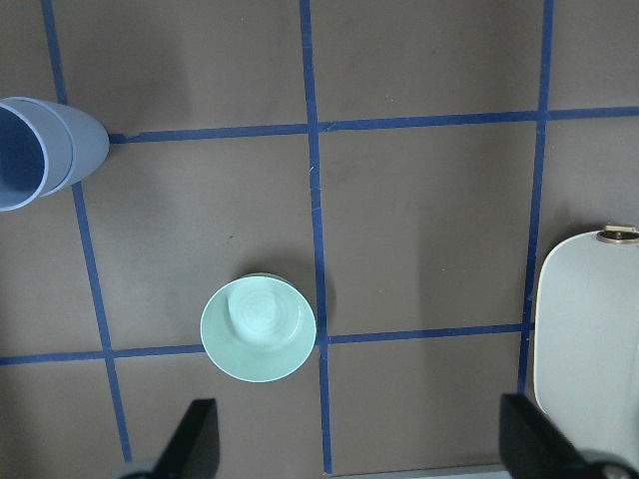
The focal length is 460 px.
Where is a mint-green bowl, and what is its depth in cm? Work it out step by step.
Location: (258, 328)
Endpoints: (218, 290), (297, 368)
Size in the image = √((297 − 218)² + (368 − 290)²) = 111 px
Physical size ≈ 11.7 cm
Depth = focal length × physical size ÷ size in the image = 460 × 11.7 ÷ 111 = 48.5 cm
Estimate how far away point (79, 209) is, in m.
0.481
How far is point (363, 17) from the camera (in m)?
0.442
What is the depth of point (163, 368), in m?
0.532
